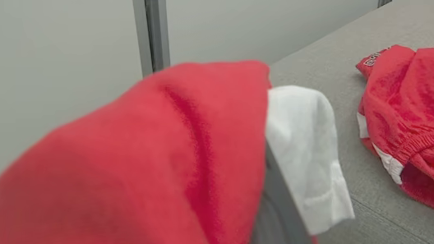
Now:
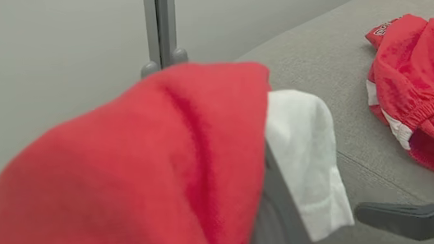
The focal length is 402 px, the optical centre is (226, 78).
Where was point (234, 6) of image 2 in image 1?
[228, 35]
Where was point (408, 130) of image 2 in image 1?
[399, 164]
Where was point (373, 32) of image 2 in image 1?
[363, 62]
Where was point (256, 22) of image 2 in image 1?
[250, 49]
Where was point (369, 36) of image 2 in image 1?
[359, 66]
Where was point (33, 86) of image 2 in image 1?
[27, 123]
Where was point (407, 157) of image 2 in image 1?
[399, 191]
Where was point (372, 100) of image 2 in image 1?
[363, 133]
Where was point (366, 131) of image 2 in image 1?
[358, 165]
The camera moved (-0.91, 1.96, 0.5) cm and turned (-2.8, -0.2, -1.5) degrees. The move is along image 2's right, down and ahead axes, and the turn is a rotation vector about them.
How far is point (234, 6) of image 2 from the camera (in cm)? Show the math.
Same point in image 1: (228, 35)
Lens distortion: small
Without the rotation = (228, 35) rotated by (2.8, 0.2, 1.5) degrees = (231, 15)
Disparity in y = 15 - 6 = 9 px, too small to triangulate
Estimated depth ~ 92.4 cm
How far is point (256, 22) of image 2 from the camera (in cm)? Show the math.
Same point in image 1: (250, 49)
Lens distortion: small
Without the rotation = (250, 49) rotated by (2.8, 0.2, 1.5) degrees = (253, 30)
Disparity in y = 30 - 22 = 8 px, too small to triangulate
Estimated depth ~ 100.8 cm
